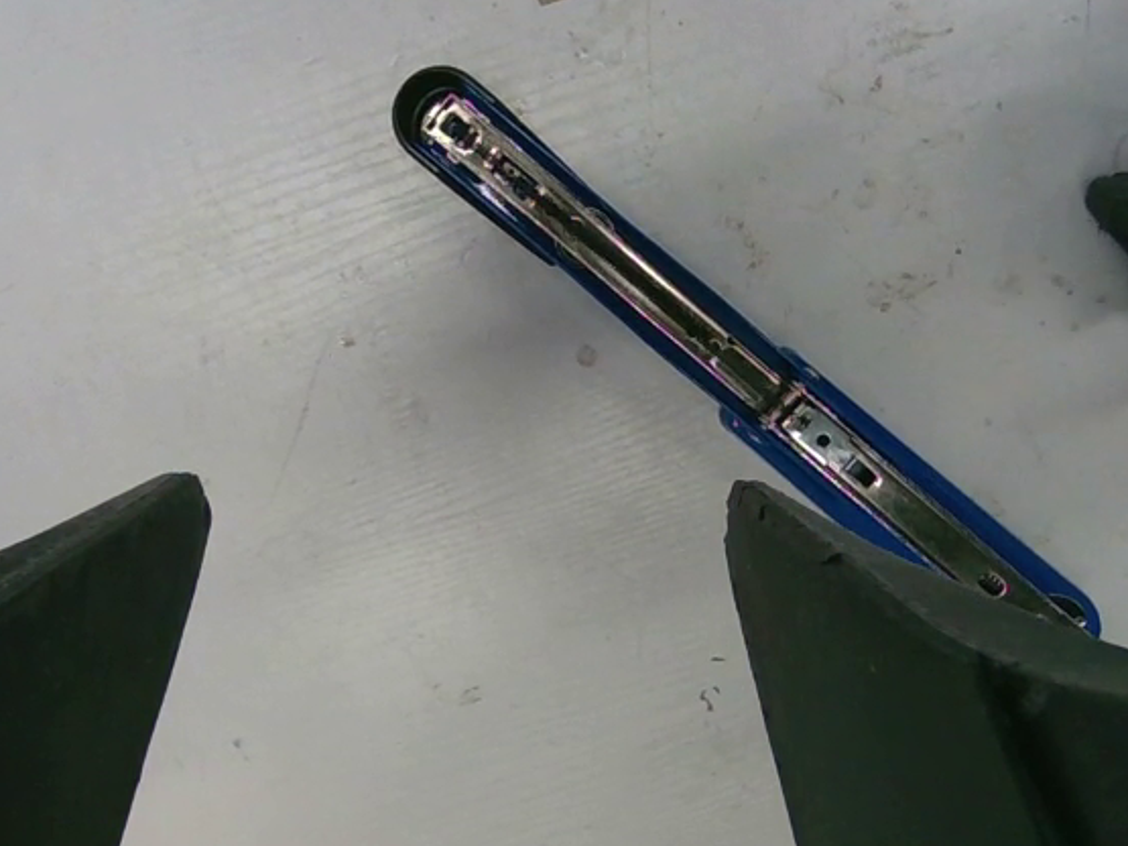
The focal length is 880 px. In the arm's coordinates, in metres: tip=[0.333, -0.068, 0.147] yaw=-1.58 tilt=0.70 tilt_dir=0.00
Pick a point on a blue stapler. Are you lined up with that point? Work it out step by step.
Blue stapler: at (694, 324)
Where the gripper would land if it went straight down: (483, 367)
Gap right in the picture ≈ 0.063 m
Gap up in the picture ≈ 0.017 m
Picture right, in the arm's axes = (cos(yaw), sin(yaw)) = (cos(-1.58), sin(-1.58)) = (-0.009, -1.000)
Picture up, in the arm's axes = (-sin(yaw), cos(yaw)) = (1.000, -0.009)
Move = gap right * picture right + gap up * picture up = 0.063 * (-0.009, -1.000) + 0.017 * (1.000, -0.009) = (0.016, -0.063) m
Target = tip + move = (0.333, -0.068) + (0.016, -0.063) = (0.349, -0.131) m
Length of the move = sqrt(0.016^2 + (-0.063)^2) = 0.065 m
Lined up (within 0.02 m)? 0.065 >= 0.02, so no
